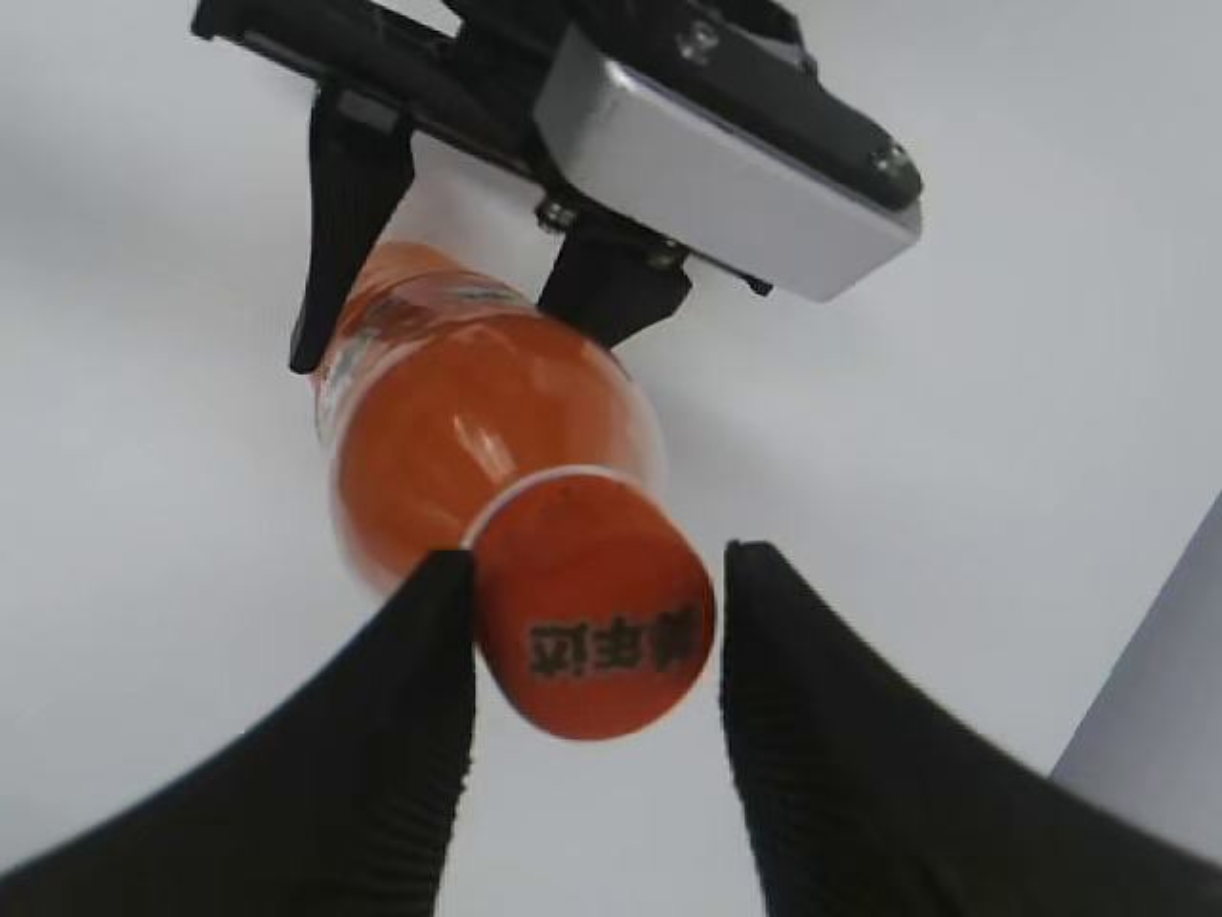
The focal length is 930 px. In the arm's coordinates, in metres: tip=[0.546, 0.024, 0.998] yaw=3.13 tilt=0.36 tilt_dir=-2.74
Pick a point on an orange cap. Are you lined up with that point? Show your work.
Orange cap: pixel (590, 631)
Where the gripper would land: (606, 619)
Gap right in the image ≈ -0.006 m
Gap up in the image ≈ 0.005 m
Image right, in the arm's axes = (cos(yaw), sin(yaw)) = (cos(3.13), sin(3.13)) = (-1.000, 0.012)
Image up, in the arm's axes = (-sin(yaw), cos(yaw)) = (-0.012, -1.000)
Move = gap right × image right + gap up × image up = -0.006 × (-1.000, 0.012) + 0.005 × (-0.012, -1.000) = (0.006, -0.005) m
New position = tip + move = (0.546, 0.024) + (0.006, -0.005) = (0.552, 0.019) m
Length of the move = √(0.006² + (-0.005)²) = 0.008 m
Lined up (within 0.02 m)? 0.008 < 0.02, so yes
